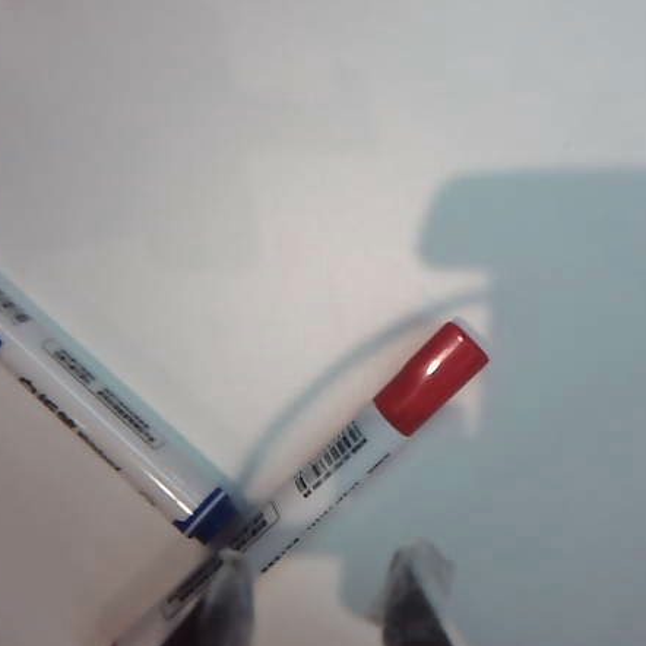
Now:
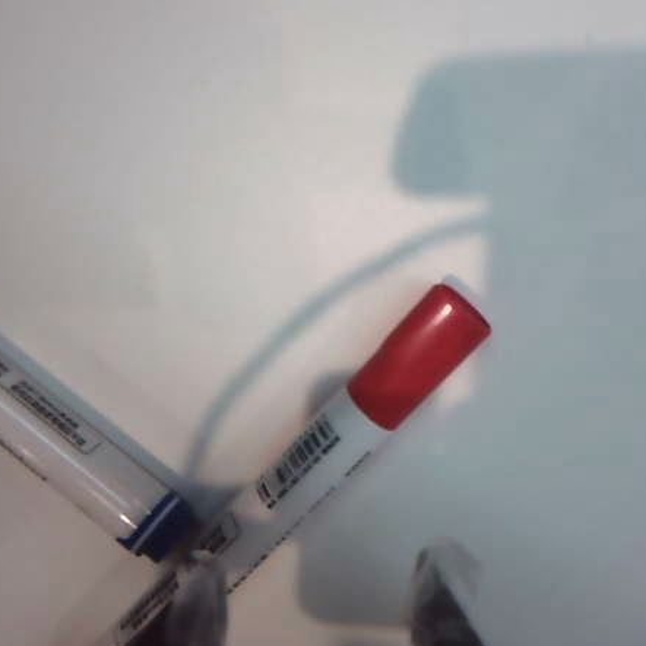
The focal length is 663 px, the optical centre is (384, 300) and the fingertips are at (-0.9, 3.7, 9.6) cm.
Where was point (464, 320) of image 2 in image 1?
[467, 351]
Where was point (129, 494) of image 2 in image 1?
[187, 485]
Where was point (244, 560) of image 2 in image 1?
[279, 543]
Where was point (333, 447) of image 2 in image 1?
[361, 448]
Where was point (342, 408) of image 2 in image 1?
[369, 416]
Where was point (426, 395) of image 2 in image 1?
[437, 408]
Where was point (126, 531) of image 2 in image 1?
[182, 515]
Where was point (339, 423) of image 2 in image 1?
[366, 428]
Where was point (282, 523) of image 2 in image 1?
[314, 511]
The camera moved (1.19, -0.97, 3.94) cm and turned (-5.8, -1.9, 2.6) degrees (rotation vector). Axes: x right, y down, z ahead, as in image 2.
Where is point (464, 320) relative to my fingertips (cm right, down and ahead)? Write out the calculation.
Match in image 1: (467, 351)
Lens distortion: small
With the camera's turn undone = (467, 351) rotated by (5.8, 1.9, -2.6) degrees = (490, 280)
Parallax in y = 280 − 320 = -40 px
Pixels from centre = 280 − 300 = -20 px
Depth = (focal length × move down − pixels from centre × move ahead) ÷ parallax = (663 × (-0.97) − (-20) × 3.94) ÷ (-40) = (-643.11 − (-78.8)) ÷ (-40) = -564.31 ÷ (-40) = 14.1 cm
Right of the camera = (x − centre x) × depth ÷ focal length = (464 − 384) × 14.1 ÷ 663 = 1.7 cm
Down from the camera = (y − centre y) × depth ÷ focal length = (320 − 300) × 14.1 ÷ 663 = 0.4 cm
Offset = (right, down, depth) − fingertips = (1.7, 0.4, 14.1) − (-0.9, 3.7, 9.6) = (2.6, -3.3, 4.5) cm
Would the fingertips close on that exact spot? no
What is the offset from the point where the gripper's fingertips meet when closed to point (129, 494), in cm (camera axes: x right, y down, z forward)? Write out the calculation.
Match in image 1: (187, 485)
Lens distortion: small
With the camera's turn undone = (187, 485) rotated by (5.8, 1.9, -2.6) degrees = (222, 421)
Parallax in x = 222 − 129 = 93 px
Pixels from centre = 222 − 384 = -162 px
Depth = (focal length × move right − pixels from centre × move ahead) ÷ parallax = (663 × 1.19 − (-162) × 3.94) ÷ 93 = (788.97 − (-638.28)) ÷ 93 = 1427.25 ÷ 93 = 15.3 cm
Right of the camera = (x − centre x) × depth ÷ focal length = (129 − 384) × 15.3 ÷ 663 = -5.9 cm
Down from the camera = (y − centre y) × depth ÷ focal length = (494 − 300) × 15.3 ÷ 663 = 4.5 cm
Offset = (right, down, depth) − fingertips = (-5.9, 4.5, 15.3) − (-0.9, 3.7, 9.6) = (-5.0, 0.8, 5.7) cm
Would the fingertips close on that exact spot? no
